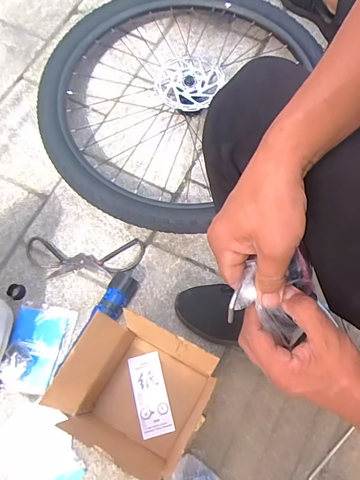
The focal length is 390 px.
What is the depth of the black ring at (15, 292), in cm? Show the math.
Edge pixels: (6, 292), (26, 292)
Actual size across the line of sight ≈ 4.1 cm
Size in pixels = 26 - 6 = 20 px
Distance = focal length · actual size / size in pixels = 390 · 4.1 / 20 = 79.9 cm
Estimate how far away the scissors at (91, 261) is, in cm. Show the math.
Edge pixels: (25, 252), (144, 254)
Actual size across the line of sight ≈ 25.1 cm
Size in pixels = √((144 - 25)² + (254 - 252)²) = 119 px
Distance = focal length · actual size / size in pixels = 390 · 25.1 / 119 = 82.3 cm
